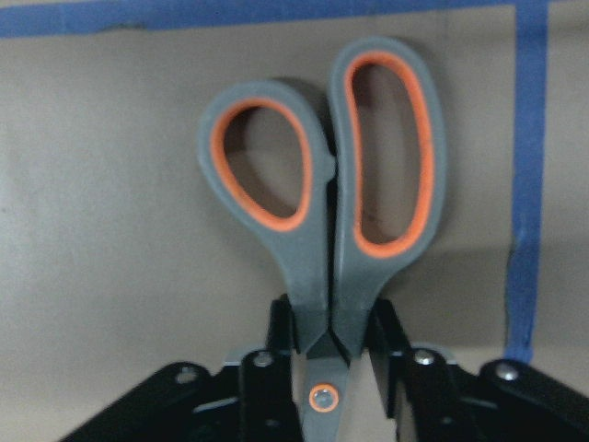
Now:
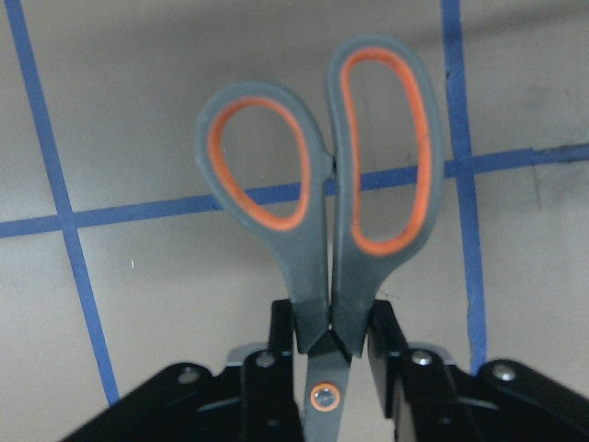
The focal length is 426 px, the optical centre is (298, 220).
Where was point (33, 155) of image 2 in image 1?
out of view
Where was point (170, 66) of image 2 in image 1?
out of view
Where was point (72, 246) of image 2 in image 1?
out of view
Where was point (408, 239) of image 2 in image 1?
moved
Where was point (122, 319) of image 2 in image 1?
out of view
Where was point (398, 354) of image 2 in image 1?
on the gripper
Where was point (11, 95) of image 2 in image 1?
out of view
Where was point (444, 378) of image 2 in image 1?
on the gripper
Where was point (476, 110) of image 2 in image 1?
out of view
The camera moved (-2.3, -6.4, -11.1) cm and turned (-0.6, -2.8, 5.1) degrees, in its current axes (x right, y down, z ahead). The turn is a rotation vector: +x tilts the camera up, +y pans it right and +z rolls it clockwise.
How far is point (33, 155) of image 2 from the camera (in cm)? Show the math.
In image 1: out of view, so can't triangulate
Estimated depth ≈ 26.5 cm
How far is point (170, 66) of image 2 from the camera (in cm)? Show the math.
In image 1: out of view, so can't triangulate
Estimated depth ≈ 25.0 cm
